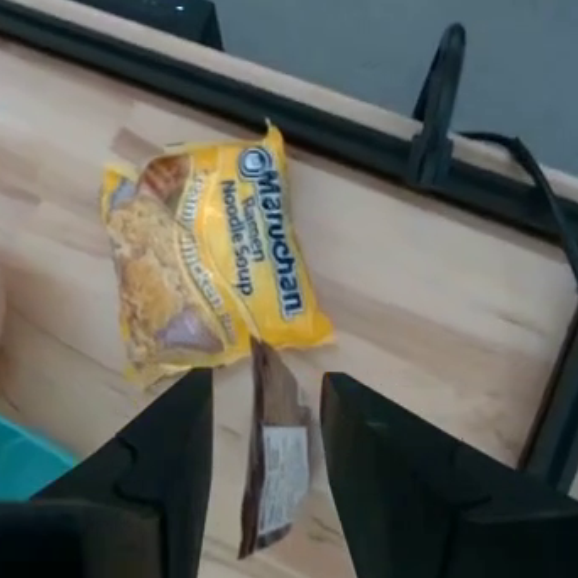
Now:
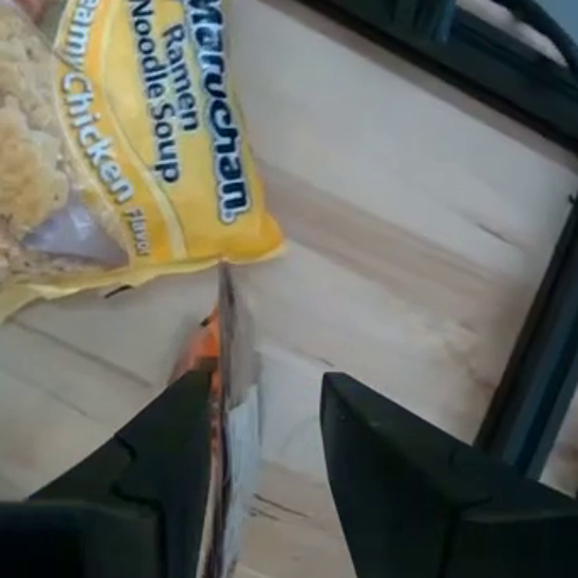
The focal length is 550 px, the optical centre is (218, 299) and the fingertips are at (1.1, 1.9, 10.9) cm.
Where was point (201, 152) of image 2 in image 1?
[267, 275]
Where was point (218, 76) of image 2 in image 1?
[279, 225]
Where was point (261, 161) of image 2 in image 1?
[318, 276]
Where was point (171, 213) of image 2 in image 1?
[248, 315]
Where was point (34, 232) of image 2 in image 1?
[163, 329]
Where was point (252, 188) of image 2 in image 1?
[306, 296]
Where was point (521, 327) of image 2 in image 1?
[541, 396]
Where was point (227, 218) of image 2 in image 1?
[287, 317]
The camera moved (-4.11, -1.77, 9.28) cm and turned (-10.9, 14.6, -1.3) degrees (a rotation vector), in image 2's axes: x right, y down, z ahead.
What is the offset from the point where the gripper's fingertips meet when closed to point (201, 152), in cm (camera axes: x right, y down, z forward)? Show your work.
Match in image 1: (267, 275)
Lens distortion: small
Corrected for the turn = (267, 275) rotated by (10.9, -14.6, 1.3) degrees = (127, 166)
Shift in x = 127 − 201 = -74 px
Pixels from centre = 127 − 218 = -91 px
Depth = (focal length × move right − pixels from centre × move ahead) / shift = (550 × (-4.11) − (-91) × 9.28) / (-74) = (-2260.5 − (-844.48)) / (-74) = -1416.02 / (-74) = 19.1 cm
Right of the camera = (x − centre x) × depth / focal length = (201 − 218) × 19.1 / 550 = -0.6 cm
Down from the camera = (y − centre y) × depth / focal length = (152 − 299) × 19.1 / 550 = -5.1 cm
Offset = (right, down, depth) − fingertips = (-0.6, -5.1, 19.1) − (1.1, 1.9, 10.9) = (-1.7, -7.0, 8.2) cm
Between the fingers? no
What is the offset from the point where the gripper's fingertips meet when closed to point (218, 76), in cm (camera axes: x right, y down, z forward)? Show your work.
Match in image 1: (279, 225)
Lens distortion: small
Corrected for the turn = (279, 225) rotated by (10.9, -14.6, 1.3) degrees = (140, 113)
Shift in x = 140 − 218 = -78 px
Pixels from centre = 140 − 218 = -78 px
Depth = (focal length × move right − pixels from centre × move ahead) / shift = (550 × (-4.11) − (-78) × 9.28) / (-78) = (-2260.5 − (-723.84)) / (-78) = -1536.66 / (-78) = 19.7 cm
Right of the camera = (x − centre x) × depth / focal length = (218 − 218) × 19.7 / 550 = 0.0 cm
Down from the camera = (y − centre y) × depth / focal length = (76 − 299) × 19.7 / 550 = -8.0 cm
Offset = (right, down, depth) − fingertips = (0.0, -8.0, 19.7) − (1.1, 1.9, 10.9) = (-1.1, -9.9, 8.8) cm
Between the fingers? no
